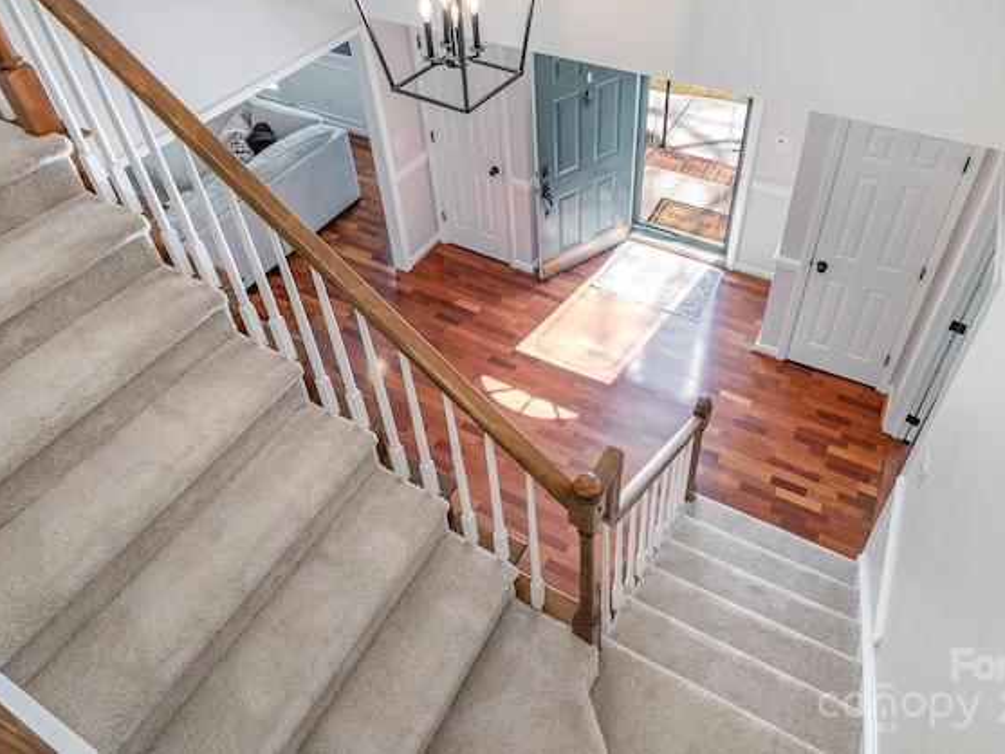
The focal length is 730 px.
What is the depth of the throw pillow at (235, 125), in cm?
645.7
